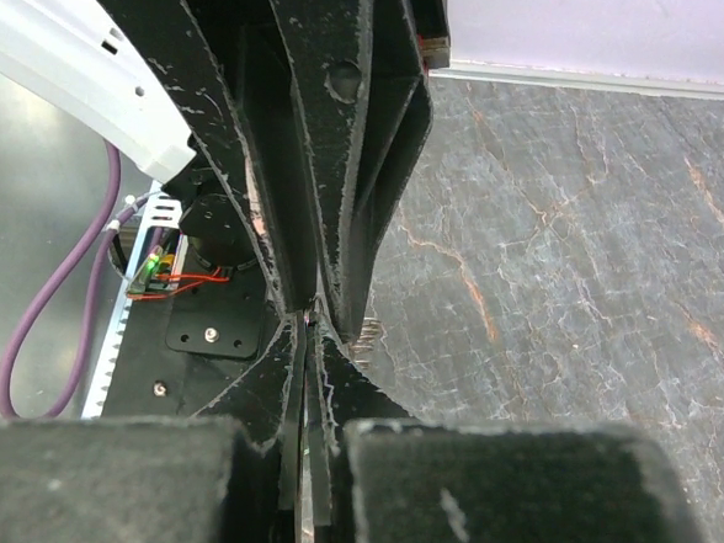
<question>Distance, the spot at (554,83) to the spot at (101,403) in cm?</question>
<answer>53 cm</answer>
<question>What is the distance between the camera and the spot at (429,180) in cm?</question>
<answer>49 cm</answer>
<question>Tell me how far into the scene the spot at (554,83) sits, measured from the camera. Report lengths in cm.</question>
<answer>57 cm</answer>
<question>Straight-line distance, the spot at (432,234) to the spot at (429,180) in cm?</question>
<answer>6 cm</answer>
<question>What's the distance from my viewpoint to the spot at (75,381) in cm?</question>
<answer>37 cm</answer>
